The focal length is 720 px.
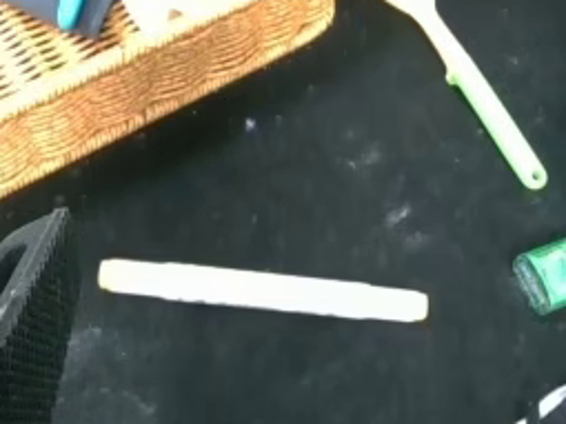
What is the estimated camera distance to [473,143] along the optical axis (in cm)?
39.0

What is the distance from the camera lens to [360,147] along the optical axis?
0.380 metres

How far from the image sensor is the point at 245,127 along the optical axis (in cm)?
37.6

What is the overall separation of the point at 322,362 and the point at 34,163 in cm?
16.3

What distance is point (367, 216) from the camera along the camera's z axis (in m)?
0.365

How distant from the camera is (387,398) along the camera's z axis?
32.9 cm

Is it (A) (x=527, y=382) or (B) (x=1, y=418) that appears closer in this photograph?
(B) (x=1, y=418)

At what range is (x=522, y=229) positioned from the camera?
0.373 metres

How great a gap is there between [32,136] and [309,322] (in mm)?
152

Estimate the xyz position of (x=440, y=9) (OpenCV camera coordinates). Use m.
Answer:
(0.092, -0.117, 0.422)

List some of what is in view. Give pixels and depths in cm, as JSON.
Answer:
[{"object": "white marker", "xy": [263, 294], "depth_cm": 33.2}]

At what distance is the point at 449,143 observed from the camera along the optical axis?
38.8 cm

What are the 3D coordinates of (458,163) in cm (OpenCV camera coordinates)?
(9.4, -2.6, 38.4)

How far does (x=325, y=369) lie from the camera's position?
33.1cm

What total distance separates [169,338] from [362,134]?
14.8 centimetres

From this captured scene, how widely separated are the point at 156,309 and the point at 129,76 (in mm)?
107

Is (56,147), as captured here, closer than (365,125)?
Yes

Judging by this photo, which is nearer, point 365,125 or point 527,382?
point 527,382
